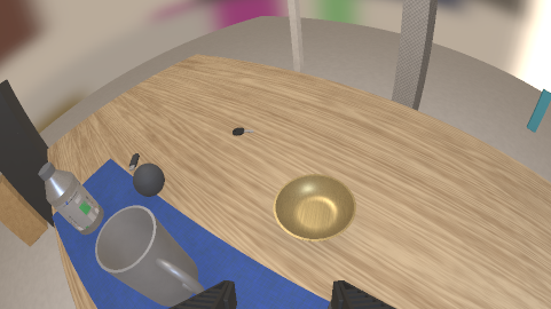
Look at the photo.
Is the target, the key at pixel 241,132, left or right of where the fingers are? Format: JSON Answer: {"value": "left"}
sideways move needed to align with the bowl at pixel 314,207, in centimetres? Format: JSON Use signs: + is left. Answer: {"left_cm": -3.9}
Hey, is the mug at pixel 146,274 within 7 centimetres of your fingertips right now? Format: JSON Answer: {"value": false}
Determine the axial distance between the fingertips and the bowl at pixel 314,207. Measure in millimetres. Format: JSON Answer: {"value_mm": 231}
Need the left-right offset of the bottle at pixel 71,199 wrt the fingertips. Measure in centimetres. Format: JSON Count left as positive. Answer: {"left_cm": 34.1}
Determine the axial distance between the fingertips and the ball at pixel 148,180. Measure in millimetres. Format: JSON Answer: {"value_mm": 244}
